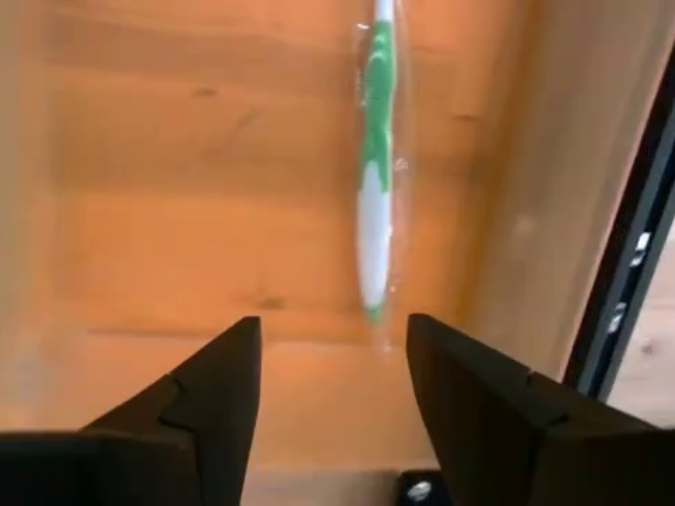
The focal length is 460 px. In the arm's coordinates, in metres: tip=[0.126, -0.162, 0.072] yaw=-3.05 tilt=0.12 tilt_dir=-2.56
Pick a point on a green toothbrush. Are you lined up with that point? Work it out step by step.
Green toothbrush: at (374, 169)
Where the gripper would land: (302, 237)
Error right in the picture ≈ 0.029 m
Error up in the picture ≈ 0.027 m
Picture right, in the arm's axes = (cos(yaw), sin(yaw)) = (cos(-3.05), sin(-3.05)) = (-0.996, -0.091)
Picture up, in the arm's axes = (-sin(yaw), cos(yaw)) = (0.091, -0.996)
Move = error right * picture right + error up * picture up = 0.029 * (-0.996, -0.091) + 0.027 * (0.091, -0.996) = (-0.026, -0.030) m
Goal = tip + move = (0.126, -0.162) + (-0.026, -0.030) = (0.100, -0.192) m
Distance to move = sqrt((-0.026)^2 + (-0.030)^2) = 0.040 m
Lined up (within 0.02 m)? 0.040 >= 0.02, so no
